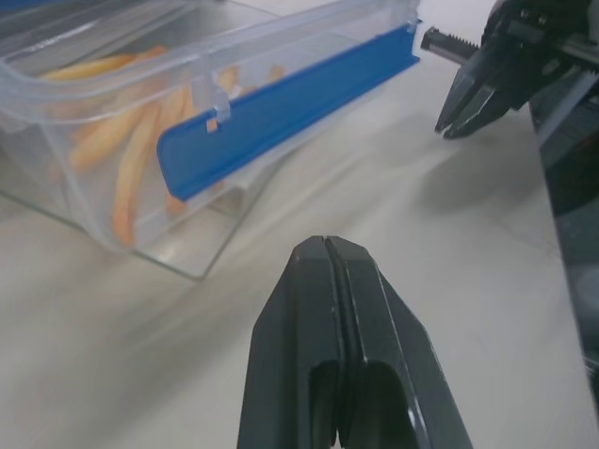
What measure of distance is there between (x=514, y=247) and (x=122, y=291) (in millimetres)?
205

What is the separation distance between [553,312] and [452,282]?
0.172 feet

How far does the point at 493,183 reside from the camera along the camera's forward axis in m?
0.237

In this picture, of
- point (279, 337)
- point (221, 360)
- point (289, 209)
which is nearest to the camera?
point (279, 337)

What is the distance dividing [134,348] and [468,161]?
0.224 metres

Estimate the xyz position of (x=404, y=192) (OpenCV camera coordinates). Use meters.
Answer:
(0.063, -0.019, 0.223)

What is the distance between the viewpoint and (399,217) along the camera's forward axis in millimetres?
210

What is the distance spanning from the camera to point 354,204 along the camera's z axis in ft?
0.696

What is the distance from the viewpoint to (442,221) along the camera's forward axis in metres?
0.213

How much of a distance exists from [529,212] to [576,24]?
103mm

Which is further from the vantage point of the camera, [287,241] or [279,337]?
[287,241]

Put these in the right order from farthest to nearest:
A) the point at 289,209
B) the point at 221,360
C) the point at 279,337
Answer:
the point at 289,209
the point at 221,360
the point at 279,337

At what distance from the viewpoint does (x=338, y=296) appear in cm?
6.9

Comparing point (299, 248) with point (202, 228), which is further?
point (202, 228)

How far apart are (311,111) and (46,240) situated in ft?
0.443

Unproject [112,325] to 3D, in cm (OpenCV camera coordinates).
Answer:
(-7.7, 4.2, 15.2)

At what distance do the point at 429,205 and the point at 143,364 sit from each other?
0.170 m

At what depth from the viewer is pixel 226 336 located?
6.14 inches

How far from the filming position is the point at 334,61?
16.8cm

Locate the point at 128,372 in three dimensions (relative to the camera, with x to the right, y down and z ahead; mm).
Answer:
(-66, 57, 142)

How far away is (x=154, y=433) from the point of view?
0.424 ft

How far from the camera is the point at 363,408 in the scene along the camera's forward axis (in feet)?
0.199

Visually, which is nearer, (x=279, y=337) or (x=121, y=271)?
(x=279, y=337)
